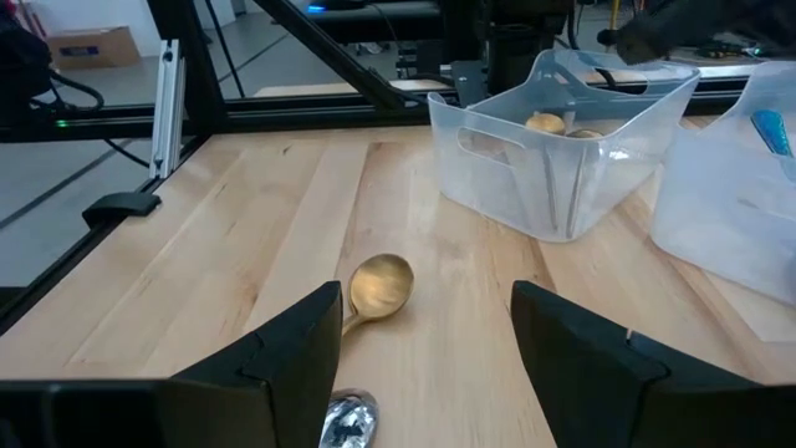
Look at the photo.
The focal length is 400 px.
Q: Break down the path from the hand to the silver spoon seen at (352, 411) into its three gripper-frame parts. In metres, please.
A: 0.030 m left, then 0.089 m down, then 0.047 m forward.
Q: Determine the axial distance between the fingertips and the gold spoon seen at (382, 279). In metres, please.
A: 0.109 m.
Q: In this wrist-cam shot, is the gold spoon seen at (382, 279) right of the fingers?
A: No.
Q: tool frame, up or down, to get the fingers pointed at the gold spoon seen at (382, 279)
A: Down.
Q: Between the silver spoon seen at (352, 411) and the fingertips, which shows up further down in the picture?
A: The silver spoon seen at (352, 411).
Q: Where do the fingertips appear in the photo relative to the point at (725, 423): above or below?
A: Above.
